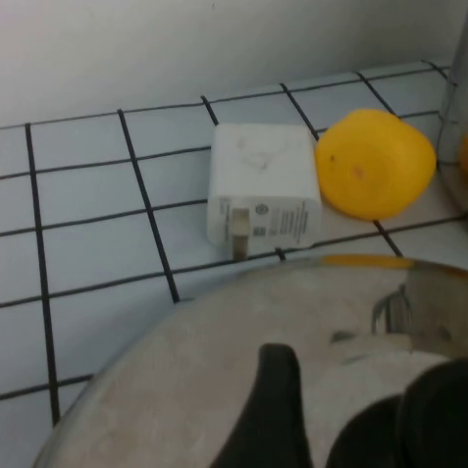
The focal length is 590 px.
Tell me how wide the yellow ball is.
about 55 millimeters
